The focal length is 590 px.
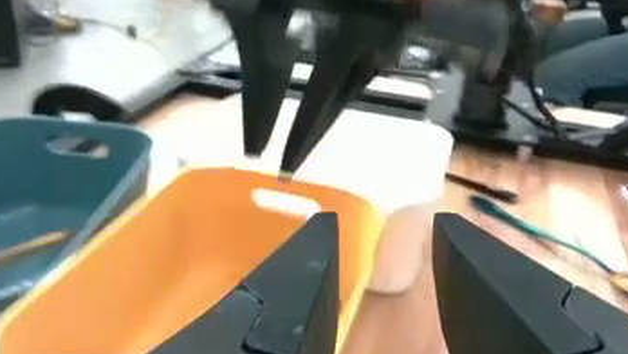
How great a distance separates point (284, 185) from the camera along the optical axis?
1.312 ft

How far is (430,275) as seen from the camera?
0.444 m

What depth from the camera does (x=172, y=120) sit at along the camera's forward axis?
0.671 meters

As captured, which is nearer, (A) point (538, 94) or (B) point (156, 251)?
(B) point (156, 251)

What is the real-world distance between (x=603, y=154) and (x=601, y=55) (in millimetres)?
1046

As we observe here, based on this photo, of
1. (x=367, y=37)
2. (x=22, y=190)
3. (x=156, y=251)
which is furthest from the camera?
(x=22, y=190)

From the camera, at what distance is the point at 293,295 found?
7.3cm

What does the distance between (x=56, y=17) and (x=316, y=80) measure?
157.76 inches

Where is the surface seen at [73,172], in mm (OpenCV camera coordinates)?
(-182, -4, 450)

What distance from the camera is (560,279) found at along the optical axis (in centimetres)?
7.7

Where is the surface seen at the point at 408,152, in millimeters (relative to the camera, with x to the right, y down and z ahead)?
(73, -19, 445)

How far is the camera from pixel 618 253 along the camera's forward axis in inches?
18.95

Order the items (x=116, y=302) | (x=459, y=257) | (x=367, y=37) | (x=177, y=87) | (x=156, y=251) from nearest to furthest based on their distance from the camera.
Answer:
1. (x=459, y=257)
2. (x=367, y=37)
3. (x=116, y=302)
4. (x=156, y=251)
5. (x=177, y=87)

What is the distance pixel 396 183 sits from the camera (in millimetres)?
404

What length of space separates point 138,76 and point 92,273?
3054 mm

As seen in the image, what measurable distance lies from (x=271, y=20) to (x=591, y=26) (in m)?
1.610

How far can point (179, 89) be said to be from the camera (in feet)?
2.422

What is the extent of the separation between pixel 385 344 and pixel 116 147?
240 millimetres

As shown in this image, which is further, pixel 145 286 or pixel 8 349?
pixel 145 286

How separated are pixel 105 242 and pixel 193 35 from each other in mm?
3761

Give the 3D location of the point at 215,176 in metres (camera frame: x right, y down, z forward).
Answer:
(-0.067, -0.001, 0.407)

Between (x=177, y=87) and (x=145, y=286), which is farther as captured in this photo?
(x=177, y=87)

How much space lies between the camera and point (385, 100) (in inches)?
29.14
